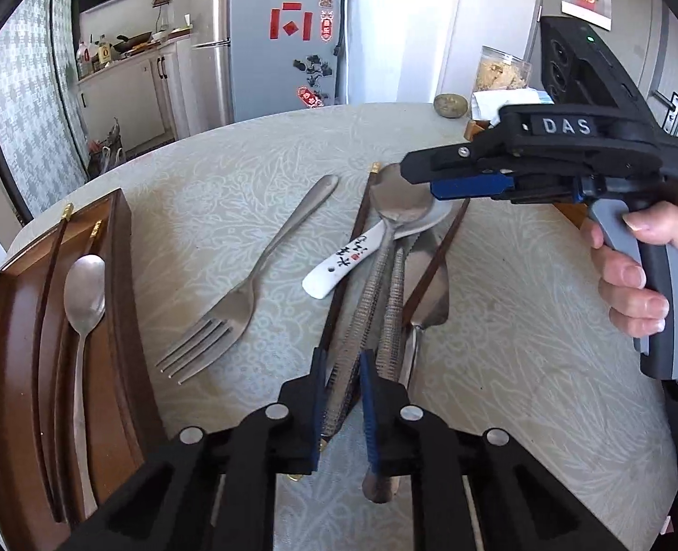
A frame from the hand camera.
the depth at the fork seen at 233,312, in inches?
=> About 5.8 inches.
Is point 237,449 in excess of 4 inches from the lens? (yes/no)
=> No.
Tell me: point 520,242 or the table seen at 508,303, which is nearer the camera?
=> The table seen at 508,303.
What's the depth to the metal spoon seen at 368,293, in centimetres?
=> About 15.2 centimetres.
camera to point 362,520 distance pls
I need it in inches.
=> About 3.4 inches.
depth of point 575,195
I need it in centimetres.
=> About 11.0 centimetres.
